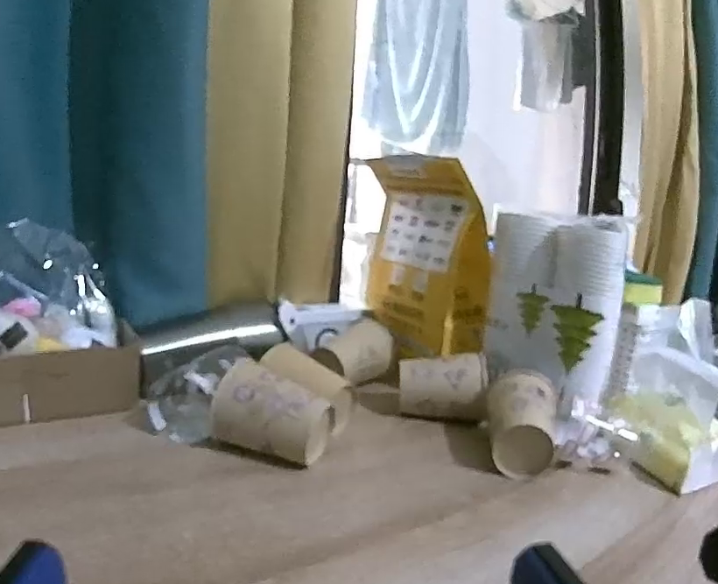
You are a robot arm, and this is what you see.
Query: From the camera's point of view, which is nearer: point (648, 120) or point (234, 533)?
Result: point (234, 533)
Query: Distance of the table at pixel (289, 533) from the lens? (in cm) Number only.
Result: 30.8
Query: Using depth, how far is point (652, 462) from the table at pixel (289, 533)? (in cm) Number only.
Result: 34.1
